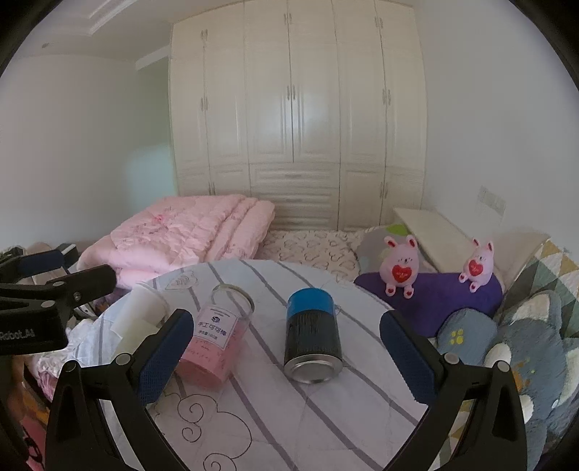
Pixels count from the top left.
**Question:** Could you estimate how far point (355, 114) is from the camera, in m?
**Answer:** 1.5

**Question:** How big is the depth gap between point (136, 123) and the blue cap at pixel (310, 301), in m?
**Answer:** 1.8

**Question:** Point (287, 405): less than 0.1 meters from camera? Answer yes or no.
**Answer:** no

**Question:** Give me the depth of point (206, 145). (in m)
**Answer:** 1.8

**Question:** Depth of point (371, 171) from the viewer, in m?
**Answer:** 1.7

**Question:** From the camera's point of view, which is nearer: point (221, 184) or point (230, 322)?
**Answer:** point (230, 322)

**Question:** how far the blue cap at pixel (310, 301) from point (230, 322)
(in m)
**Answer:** 0.1

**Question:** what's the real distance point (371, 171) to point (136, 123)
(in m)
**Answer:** 2.9

